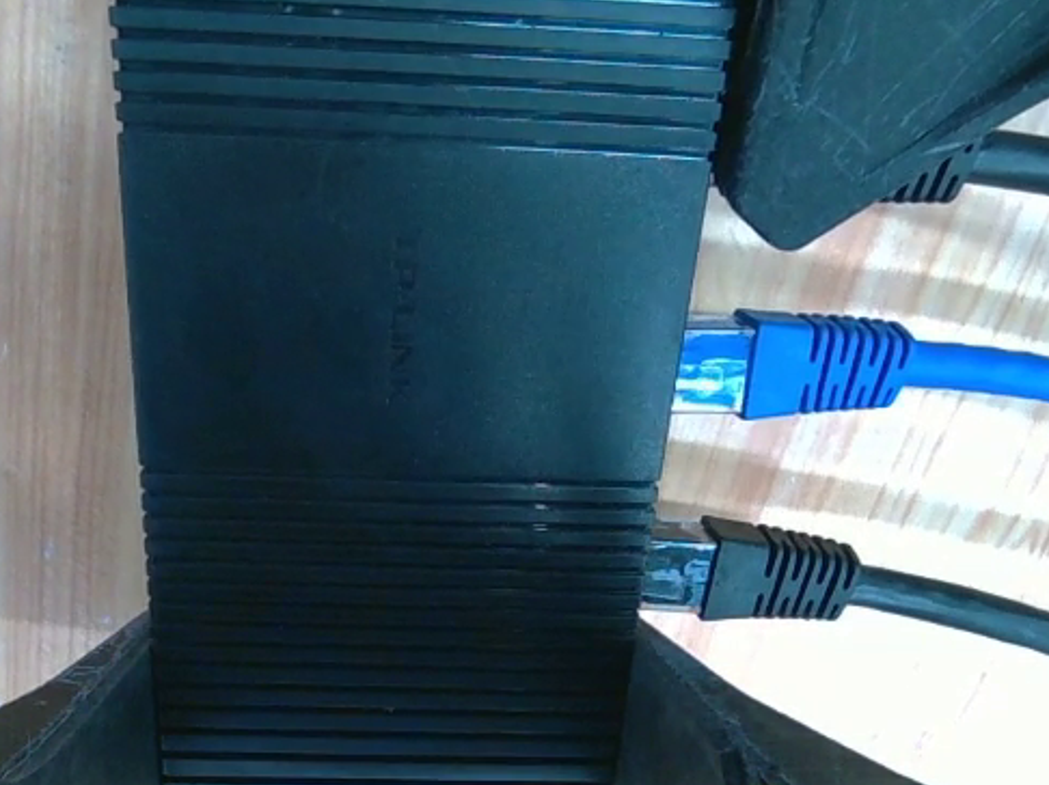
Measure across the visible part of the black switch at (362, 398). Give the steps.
Physical size ~ 6.4 cm
Endpoints: (137, 398), (672, 398)
Size in pixels = 672 - 137 = 535 px
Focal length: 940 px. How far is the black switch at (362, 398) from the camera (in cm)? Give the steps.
Depth = focal length * physical size / size in pixels = 940 * 6.4 / 535 = 11.2 cm
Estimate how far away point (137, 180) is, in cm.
10.1
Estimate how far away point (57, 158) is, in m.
0.123
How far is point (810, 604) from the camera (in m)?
0.135
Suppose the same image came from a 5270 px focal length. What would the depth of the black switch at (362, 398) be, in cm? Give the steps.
Depth = focal length * physical size / size in pixels = 5270 * 6.4 / 535 = 63.0 cm
